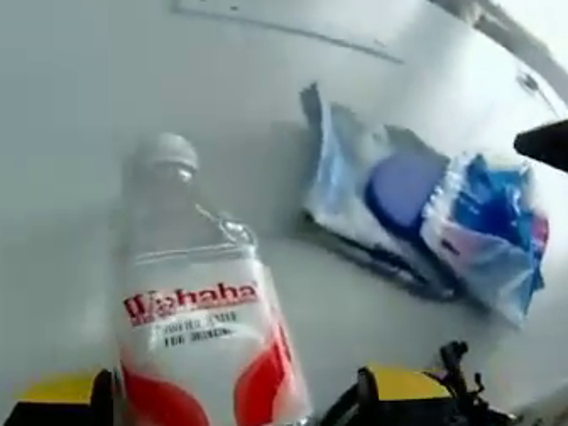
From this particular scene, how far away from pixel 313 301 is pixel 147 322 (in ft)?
0.325

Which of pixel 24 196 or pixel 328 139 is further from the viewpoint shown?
pixel 328 139

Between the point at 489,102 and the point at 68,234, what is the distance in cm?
61.6

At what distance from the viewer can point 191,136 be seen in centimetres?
20.0

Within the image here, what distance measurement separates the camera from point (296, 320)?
0.160 meters

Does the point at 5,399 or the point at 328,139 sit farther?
the point at 328,139

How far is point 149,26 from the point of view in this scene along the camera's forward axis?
0.258 m

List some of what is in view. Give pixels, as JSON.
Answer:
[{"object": "clear water bottle", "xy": [207, 345]}]

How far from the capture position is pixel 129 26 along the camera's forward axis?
0.819 ft

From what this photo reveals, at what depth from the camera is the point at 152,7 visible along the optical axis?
281 mm

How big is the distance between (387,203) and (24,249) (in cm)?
19.6

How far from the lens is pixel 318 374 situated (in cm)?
14.9

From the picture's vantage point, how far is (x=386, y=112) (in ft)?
1.025

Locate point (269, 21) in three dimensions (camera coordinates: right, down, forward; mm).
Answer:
(-8, -202, 340)

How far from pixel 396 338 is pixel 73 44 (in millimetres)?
290

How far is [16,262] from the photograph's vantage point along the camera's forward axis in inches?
4.71

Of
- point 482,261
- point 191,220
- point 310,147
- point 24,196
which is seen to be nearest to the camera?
point 191,220

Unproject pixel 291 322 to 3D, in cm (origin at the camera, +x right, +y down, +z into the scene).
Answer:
(0.4, 4.9, 15.9)
